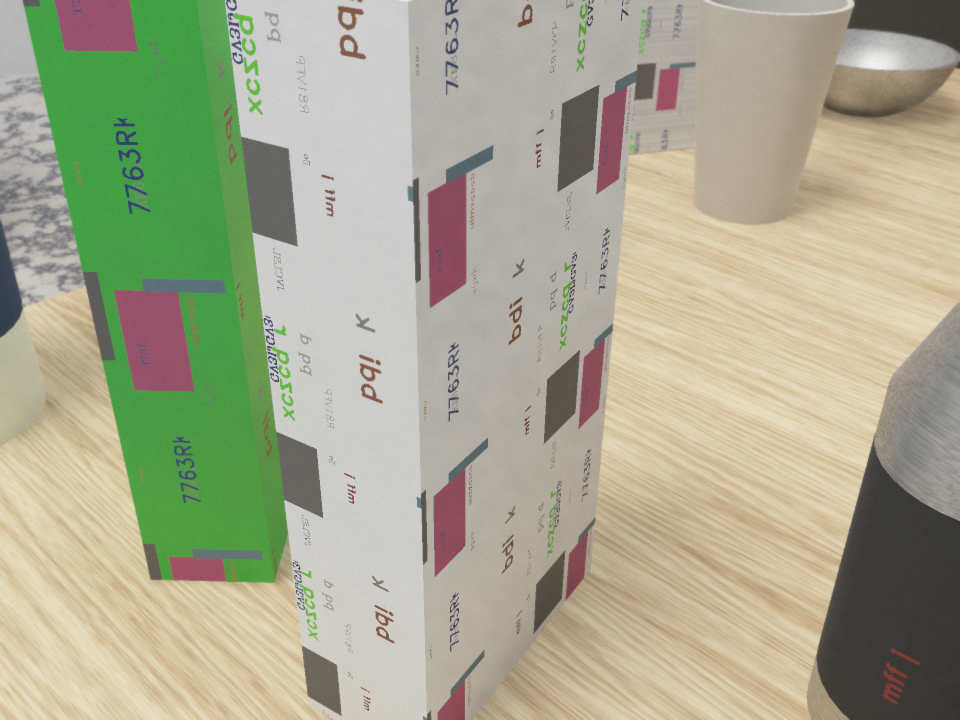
<question>Is the cup near (760, 101) more remote from the camera than the bowl near (887, 85)? (yes/no)</question>
<answer>No</answer>
<question>At what distance from the camera does the surface at (927, 381) appear?</question>
<answer>About 20.7 cm</answer>
<question>Depth reading at the surface at (539, 422)?</question>
<answer>About 24.3 cm</answer>
<question>the surface at (251, 691) further from lens than the surface at (786, 179)
(yes/no)</question>
<answer>No</answer>
<question>What's the depth to the surface at (112, 185)?</question>
<answer>About 23.9 cm</answer>
<question>If you measured from the camera, would the surface at (251, 332) or the surface at (663, 232) be closer?</question>
<answer>The surface at (251, 332)</answer>
